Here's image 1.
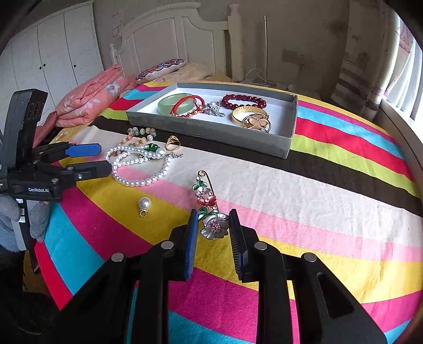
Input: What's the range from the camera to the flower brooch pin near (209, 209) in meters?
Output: 0.126
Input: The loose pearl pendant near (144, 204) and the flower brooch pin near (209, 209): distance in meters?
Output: 0.068
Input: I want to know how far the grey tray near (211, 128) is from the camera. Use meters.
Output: 0.206
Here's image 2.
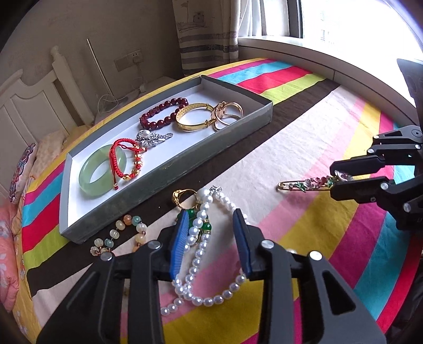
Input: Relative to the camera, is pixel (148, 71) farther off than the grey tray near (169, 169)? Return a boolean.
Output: true
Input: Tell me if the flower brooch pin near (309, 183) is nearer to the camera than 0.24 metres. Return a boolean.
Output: true
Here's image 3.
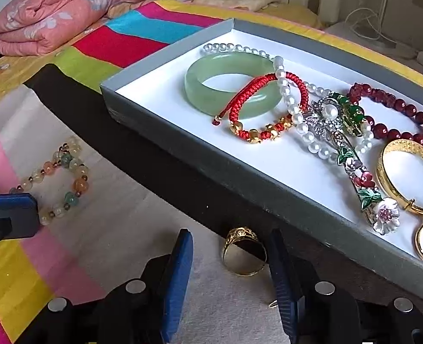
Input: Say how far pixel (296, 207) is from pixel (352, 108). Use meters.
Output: 0.105
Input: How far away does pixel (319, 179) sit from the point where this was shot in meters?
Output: 0.150
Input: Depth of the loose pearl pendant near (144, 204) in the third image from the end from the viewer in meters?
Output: 0.149
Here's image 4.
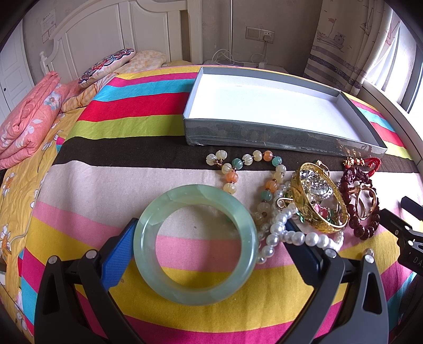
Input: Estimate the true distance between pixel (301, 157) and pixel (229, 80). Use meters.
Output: 0.184
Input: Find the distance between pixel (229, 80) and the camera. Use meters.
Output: 0.248
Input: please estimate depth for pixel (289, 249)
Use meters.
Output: 0.085
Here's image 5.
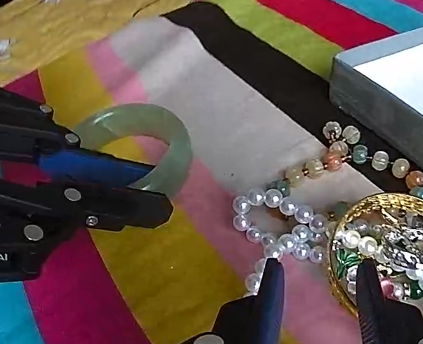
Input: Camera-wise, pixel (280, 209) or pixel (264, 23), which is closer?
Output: pixel (280, 209)
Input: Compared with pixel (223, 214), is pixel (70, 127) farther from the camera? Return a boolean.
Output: true
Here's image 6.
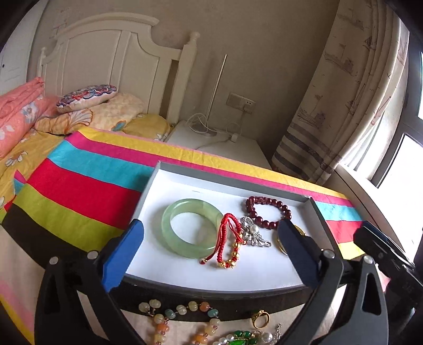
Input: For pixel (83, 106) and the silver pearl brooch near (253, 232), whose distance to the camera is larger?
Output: pixel (83, 106)
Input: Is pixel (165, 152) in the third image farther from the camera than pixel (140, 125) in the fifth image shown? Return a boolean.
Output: false
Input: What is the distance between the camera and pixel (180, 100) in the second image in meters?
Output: 0.260
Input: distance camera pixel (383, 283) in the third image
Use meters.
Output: 0.106
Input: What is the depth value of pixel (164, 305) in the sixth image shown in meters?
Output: 0.109
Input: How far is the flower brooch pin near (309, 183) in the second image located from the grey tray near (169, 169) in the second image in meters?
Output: 0.128
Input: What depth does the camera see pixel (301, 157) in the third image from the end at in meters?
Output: 0.154
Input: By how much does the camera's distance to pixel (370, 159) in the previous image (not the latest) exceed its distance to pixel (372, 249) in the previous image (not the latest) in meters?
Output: 0.055
